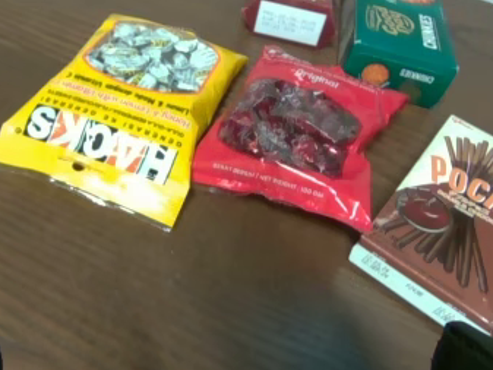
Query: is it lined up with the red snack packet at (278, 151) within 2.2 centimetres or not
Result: no
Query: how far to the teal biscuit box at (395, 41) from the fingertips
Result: 32 centimetres
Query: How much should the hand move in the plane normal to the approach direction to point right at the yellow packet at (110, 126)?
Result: left: 6 centimetres, down: 2 centimetres
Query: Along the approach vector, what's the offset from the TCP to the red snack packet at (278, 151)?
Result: 18 centimetres
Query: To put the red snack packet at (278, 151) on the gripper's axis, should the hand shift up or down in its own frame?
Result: down
